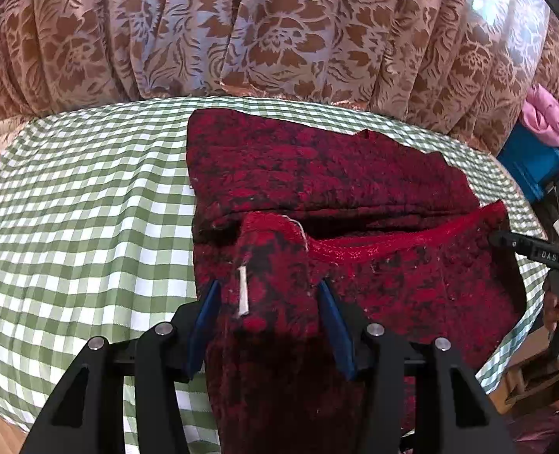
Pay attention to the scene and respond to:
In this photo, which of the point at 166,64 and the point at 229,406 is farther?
the point at 166,64

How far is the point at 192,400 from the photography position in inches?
4.61

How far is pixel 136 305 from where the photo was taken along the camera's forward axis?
14.6 cm

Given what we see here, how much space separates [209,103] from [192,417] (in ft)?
1.47

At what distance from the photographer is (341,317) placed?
0.08 meters

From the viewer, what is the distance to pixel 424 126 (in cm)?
58.3

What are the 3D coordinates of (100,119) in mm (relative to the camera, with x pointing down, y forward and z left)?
(-197, 309, 324)

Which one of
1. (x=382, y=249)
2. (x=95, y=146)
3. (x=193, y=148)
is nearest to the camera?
(x=382, y=249)

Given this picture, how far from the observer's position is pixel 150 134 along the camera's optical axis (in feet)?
0.96

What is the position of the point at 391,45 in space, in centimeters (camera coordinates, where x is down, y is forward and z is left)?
(-40.6, 37.3, -25.9)

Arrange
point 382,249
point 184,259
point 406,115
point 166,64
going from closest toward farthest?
point 382,249
point 184,259
point 166,64
point 406,115

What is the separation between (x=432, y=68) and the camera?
1.224 feet

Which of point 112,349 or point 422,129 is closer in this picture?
point 112,349

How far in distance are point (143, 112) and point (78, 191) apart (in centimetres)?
19.7

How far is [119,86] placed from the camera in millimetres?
352

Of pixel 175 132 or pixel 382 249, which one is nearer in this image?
pixel 382 249

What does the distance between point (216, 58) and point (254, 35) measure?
0.307ft

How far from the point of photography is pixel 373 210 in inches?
7.73

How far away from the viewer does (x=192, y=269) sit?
0.18 metres

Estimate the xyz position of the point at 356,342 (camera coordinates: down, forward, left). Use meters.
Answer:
(0.038, 0.070, -0.026)

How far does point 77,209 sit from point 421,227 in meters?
0.38

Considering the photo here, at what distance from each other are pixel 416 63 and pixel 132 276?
0.58 meters

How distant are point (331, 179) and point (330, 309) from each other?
0.440 feet
